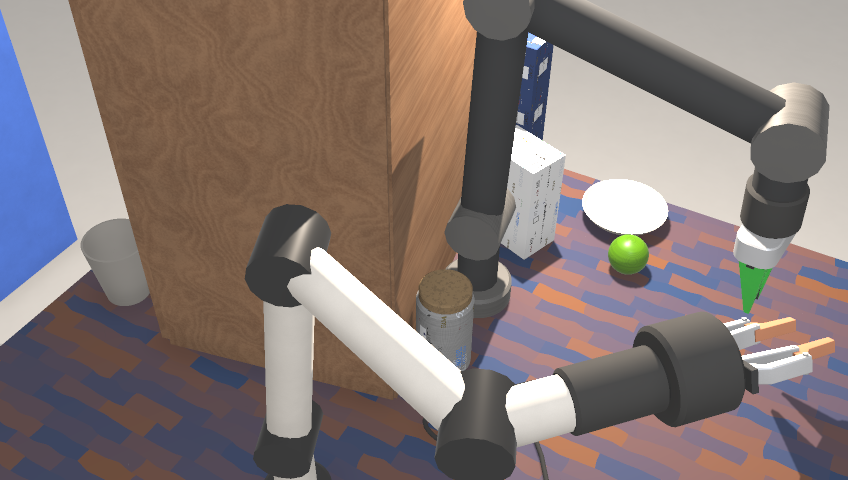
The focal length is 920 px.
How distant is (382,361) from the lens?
70.9cm

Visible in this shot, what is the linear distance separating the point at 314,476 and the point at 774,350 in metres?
0.51

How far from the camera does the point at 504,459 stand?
66.7 centimetres

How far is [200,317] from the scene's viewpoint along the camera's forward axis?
115.4 centimetres

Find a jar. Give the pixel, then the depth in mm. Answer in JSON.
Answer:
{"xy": [446, 314], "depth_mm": 1090}

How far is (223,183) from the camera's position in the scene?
0.98m

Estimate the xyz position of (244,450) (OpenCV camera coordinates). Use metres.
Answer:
(-0.213, 0.249, 1.092)

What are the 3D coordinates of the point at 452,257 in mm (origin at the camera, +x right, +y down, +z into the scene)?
(41, 25, 1322)

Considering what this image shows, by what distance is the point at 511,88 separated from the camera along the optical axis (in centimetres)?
102.2

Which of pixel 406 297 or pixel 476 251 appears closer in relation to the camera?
pixel 406 297

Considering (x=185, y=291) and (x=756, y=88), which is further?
(x=185, y=291)

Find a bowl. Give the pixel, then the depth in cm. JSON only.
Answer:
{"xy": [625, 207], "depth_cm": 141.7}

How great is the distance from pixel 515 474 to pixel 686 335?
423mm

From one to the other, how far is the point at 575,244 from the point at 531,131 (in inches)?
7.11

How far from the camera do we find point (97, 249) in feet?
4.11

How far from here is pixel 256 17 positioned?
829 mm

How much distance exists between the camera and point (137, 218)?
41.89 inches

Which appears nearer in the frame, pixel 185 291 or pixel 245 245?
pixel 245 245

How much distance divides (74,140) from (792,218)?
7.229 feet
